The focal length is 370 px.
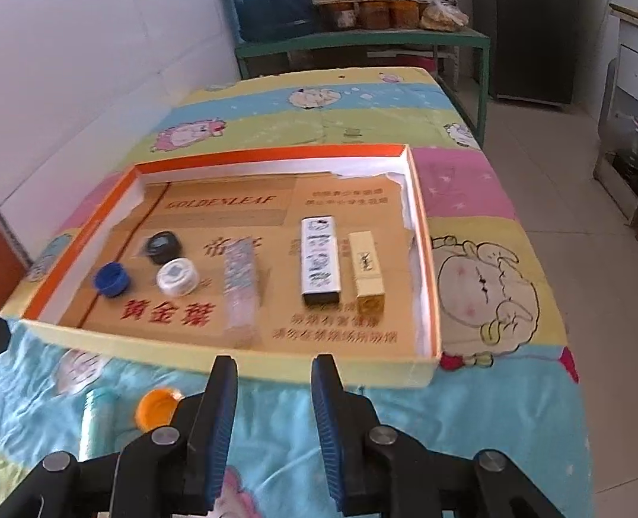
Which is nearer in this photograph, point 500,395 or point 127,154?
point 500,395

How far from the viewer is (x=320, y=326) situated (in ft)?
0.754

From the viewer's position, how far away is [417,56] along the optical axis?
1.548m

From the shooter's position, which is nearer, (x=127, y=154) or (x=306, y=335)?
(x=306, y=335)

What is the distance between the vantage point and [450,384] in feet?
0.630

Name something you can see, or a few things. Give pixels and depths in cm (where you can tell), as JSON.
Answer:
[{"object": "teal box", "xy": [98, 420], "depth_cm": 17.8}, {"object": "orange cap", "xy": [157, 407], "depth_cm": 18.7}, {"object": "orange-rimmed cardboard tray", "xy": [423, 272]}]

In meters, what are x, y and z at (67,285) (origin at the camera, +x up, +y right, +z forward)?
(-0.022, -0.222, 0.267)

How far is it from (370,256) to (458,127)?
29.5cm

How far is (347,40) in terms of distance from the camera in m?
0.975

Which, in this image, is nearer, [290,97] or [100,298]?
[100,298]

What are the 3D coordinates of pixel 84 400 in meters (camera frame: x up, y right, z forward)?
(-0.096, -0.157, 0.195)

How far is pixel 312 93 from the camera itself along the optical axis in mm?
564

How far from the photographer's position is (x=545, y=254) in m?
0.967

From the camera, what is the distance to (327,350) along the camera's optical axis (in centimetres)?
21.6

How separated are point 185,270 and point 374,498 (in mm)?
227

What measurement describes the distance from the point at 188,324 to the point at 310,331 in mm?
86

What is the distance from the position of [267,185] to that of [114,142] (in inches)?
12.16

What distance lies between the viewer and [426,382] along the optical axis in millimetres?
187
